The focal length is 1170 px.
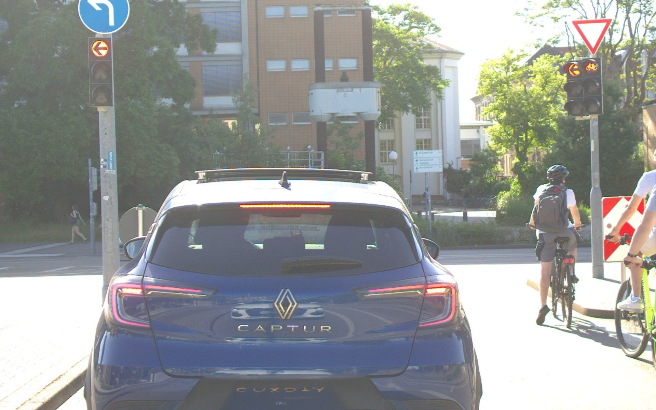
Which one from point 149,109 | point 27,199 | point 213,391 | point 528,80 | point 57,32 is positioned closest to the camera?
point 213,391

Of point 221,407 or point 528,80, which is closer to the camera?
point 221,407

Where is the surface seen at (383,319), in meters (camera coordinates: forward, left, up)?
(4.90, -0.24, -0.49)

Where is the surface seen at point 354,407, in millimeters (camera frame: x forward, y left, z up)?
(4818, -117, -843)

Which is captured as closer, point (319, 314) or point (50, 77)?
point (319, 314)

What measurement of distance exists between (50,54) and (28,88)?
234 inches

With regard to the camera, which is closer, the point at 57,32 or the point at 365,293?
the point at 365,293

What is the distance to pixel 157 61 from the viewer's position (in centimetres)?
5438

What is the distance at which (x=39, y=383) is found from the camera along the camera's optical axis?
837cm

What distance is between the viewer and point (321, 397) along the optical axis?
499 cm

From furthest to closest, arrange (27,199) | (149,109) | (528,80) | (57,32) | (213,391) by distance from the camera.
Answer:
(528,80) → (27,199) → (149,109) → (57,32) → (213,391)

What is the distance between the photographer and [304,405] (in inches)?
195

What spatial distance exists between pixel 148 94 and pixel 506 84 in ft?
106

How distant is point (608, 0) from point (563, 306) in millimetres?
60073

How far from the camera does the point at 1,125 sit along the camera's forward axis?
4993 centimetres

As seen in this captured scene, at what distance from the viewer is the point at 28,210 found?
63915 millimetres

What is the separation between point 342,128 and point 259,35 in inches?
592

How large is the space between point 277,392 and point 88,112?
162ft

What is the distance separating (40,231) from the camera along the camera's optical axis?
52.5 m

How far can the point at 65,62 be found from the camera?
50.8 m

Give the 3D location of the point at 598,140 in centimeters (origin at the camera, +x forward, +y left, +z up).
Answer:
(3865, -901, 199)

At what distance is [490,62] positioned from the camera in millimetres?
78413

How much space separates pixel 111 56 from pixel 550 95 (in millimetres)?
32642
